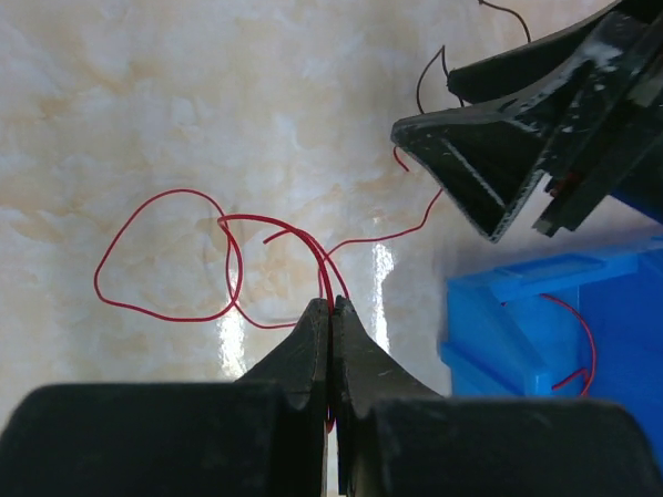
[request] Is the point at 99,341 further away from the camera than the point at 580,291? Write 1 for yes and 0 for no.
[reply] 0
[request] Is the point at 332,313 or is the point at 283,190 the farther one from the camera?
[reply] the point at 283,190
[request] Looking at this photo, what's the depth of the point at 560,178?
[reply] around 6.2 inches
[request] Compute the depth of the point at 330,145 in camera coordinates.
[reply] around 11.8 inches
